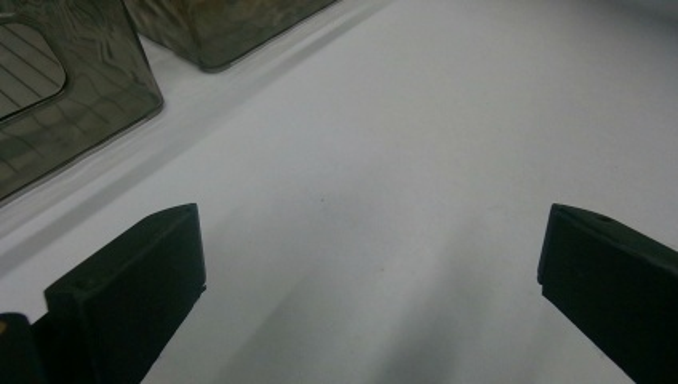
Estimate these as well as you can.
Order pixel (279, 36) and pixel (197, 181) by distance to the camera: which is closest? Should be pixel (197, 181).
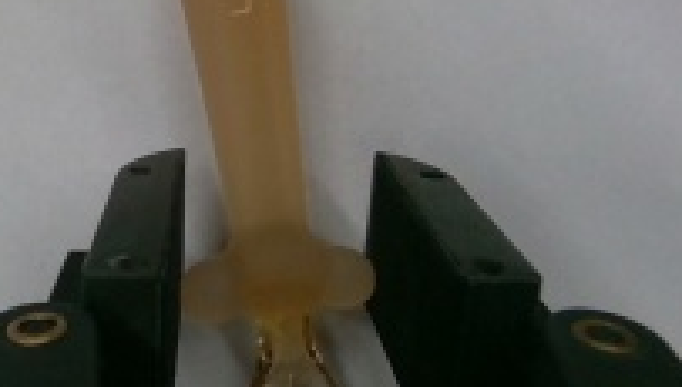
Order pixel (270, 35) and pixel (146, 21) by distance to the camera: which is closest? Should be pixel (270, 35).
